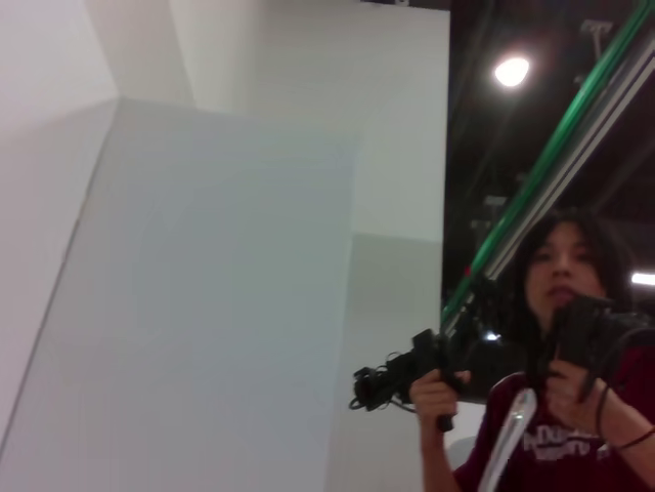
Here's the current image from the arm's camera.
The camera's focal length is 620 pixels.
Prompt: Which one is deeper in the image, the point at (366, 449) or the point at (229, 212)?
Response: the point at (366, 449)

Prompt: Which sits in front relative to the camera, the point at (249, 444) or the point at (444, 115)?
Response: the point at (249, 444)

Prompt: Estimate the distance between the camera and the point at (534, 133).
Response: 4.32 meters

